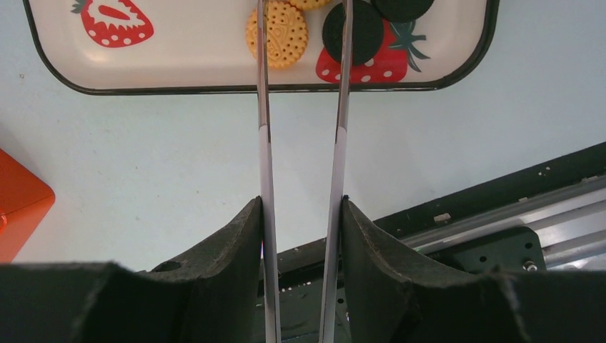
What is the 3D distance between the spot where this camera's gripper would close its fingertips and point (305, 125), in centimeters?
13.2

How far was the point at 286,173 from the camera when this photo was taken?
0.930ft

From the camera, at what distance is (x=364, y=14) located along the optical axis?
221 mm

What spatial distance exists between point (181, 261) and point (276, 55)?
7.67 inches

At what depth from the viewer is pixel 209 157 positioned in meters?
0.28

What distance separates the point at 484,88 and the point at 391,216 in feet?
0.44

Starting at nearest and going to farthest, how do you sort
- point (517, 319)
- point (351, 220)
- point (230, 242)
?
1. point (517, 319)
2. point (230, 242)
3. point (351, 220)

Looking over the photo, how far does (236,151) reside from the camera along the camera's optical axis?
0.921 feet

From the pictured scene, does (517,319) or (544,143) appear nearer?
(517,319)

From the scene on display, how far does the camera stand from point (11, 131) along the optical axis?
0.29 metres

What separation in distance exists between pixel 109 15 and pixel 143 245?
0.715ft

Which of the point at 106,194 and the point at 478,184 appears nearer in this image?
the point at 478,184

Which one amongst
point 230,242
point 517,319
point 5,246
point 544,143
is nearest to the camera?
point 517,319

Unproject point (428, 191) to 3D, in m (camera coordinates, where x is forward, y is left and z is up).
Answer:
(0.279, -0.111, -0.018)

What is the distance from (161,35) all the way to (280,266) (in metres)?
0.24

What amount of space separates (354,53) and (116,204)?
0.886ft

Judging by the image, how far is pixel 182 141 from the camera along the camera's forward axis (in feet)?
0.92

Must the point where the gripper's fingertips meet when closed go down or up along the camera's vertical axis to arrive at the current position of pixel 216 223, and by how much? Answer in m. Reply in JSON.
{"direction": "down", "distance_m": 0.035}

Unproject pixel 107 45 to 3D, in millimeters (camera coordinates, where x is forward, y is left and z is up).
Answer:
(255, 166, 106)

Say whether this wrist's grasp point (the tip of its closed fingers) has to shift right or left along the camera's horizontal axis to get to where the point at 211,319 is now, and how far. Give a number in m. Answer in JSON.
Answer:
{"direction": "left", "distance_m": 0.017}

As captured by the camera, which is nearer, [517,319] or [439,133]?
[517,319]

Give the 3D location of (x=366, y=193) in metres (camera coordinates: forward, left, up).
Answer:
(0.284, -0.056, -0.020)

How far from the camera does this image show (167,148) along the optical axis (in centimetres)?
28.5

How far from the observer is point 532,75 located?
0.24 m

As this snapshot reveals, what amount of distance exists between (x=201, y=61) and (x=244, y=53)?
0.04 metres

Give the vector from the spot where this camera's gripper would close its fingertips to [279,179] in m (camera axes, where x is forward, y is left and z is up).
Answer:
(0.137, 0.022, 0.009)

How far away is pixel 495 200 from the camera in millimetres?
282
